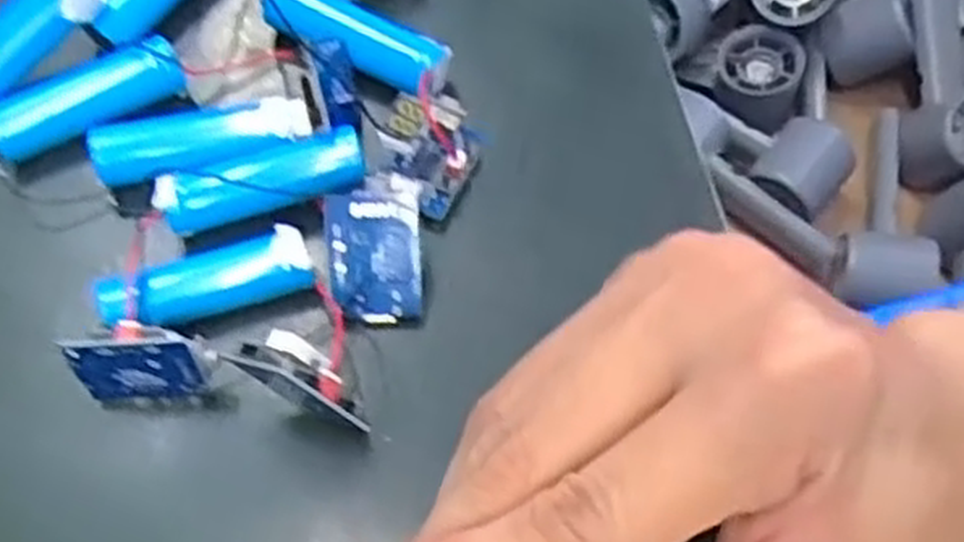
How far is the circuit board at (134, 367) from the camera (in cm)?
24.0
